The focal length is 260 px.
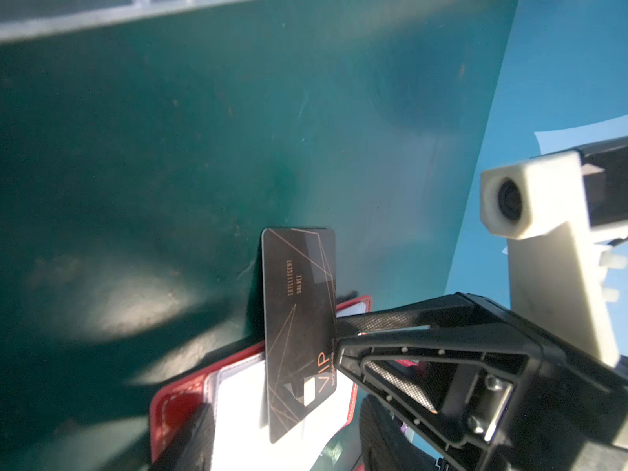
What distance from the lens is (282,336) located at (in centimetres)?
11.2

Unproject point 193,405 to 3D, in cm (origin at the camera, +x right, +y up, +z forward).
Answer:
(-4.4, -5.7, 8.8)

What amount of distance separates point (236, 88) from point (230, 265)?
5.4 cm

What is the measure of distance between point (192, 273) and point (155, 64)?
53 mm

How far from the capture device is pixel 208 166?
7.7 centimetres

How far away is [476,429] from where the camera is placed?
0.381 ft

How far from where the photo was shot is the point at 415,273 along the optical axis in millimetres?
325

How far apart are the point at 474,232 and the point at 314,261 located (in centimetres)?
53.1

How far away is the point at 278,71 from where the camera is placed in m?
0.093

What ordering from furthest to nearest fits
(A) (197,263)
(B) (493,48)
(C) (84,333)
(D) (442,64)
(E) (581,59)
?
(E) (581,59)
(B) (493,48)
(D) (442,64)
(A) (197,263)
(C) (84,333)

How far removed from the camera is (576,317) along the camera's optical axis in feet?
0.397

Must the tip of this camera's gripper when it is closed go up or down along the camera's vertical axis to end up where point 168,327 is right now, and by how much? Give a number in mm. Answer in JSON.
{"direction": "up", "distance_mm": 28}

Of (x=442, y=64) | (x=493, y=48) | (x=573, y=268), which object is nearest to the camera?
(x=573, y=268)

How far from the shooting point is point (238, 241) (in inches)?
3.63

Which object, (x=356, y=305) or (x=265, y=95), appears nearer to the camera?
(x=265, y=95)

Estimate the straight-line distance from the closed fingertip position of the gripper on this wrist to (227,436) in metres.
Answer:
0.035

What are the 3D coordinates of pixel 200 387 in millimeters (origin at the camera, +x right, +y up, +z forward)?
(-41, -52, 89)

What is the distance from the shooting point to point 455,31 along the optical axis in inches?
9.68

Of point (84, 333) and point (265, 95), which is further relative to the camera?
point (265, 95)

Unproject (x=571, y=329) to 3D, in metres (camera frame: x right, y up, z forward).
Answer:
(0.110, -0.039, 0.125)

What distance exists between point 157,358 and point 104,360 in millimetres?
15

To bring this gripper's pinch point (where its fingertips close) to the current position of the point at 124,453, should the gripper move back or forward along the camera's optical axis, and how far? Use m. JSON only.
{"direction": "back", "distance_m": 0.022}

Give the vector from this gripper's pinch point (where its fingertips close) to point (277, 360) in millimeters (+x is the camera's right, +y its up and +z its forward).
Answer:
(-6, 4, 20)

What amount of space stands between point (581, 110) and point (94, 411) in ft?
2.236

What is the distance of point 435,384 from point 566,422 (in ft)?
0.151

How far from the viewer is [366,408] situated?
8.7cm
